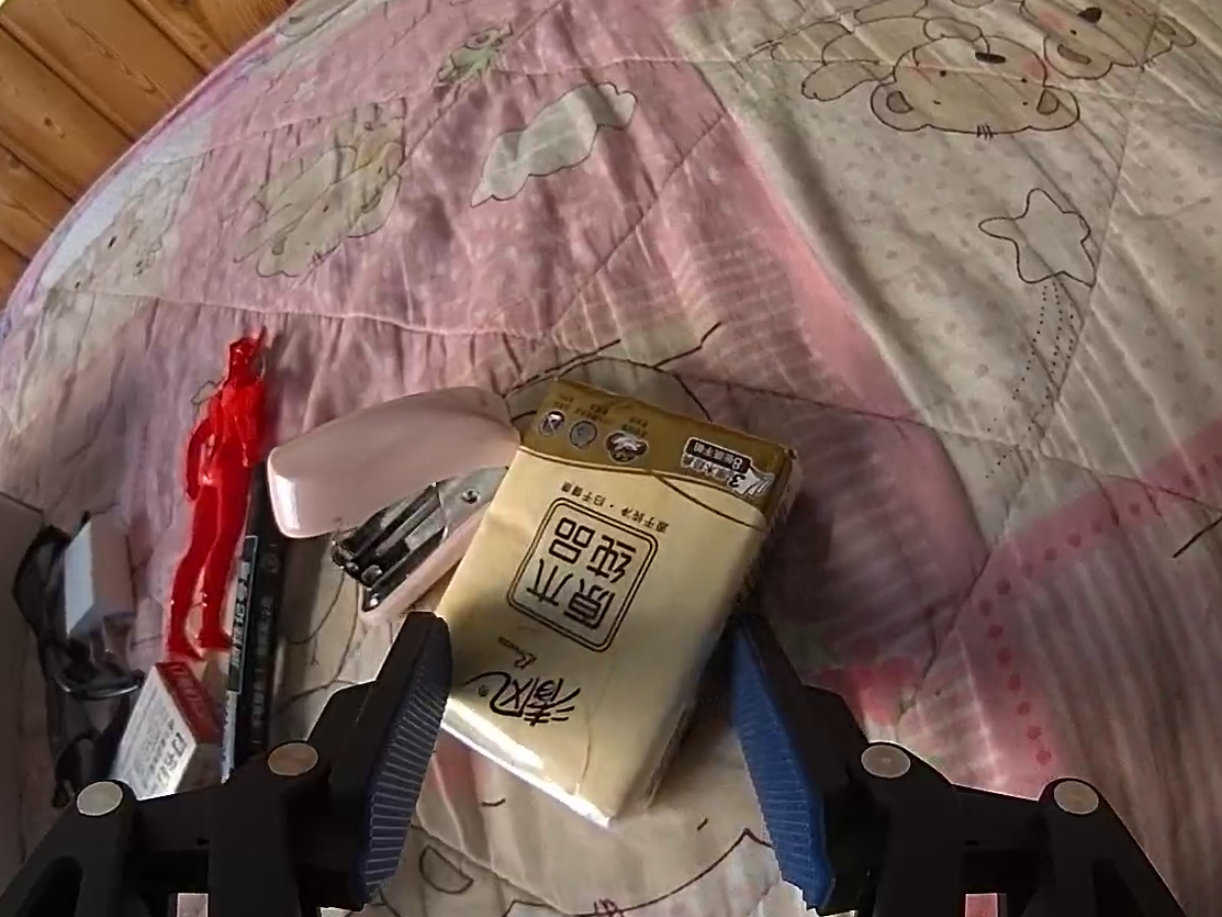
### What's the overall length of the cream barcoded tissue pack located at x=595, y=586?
0.073 m

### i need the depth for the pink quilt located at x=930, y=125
0.153 m

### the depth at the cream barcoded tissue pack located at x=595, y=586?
0.118 m

